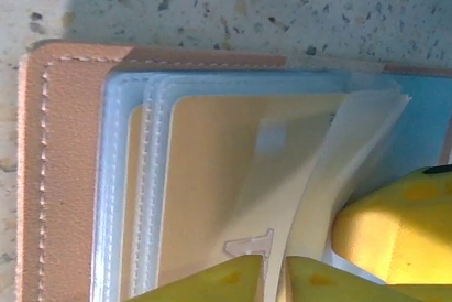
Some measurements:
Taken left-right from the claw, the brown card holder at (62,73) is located 3.6 cm to the left.
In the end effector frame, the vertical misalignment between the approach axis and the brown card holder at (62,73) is 4.7 cm up.
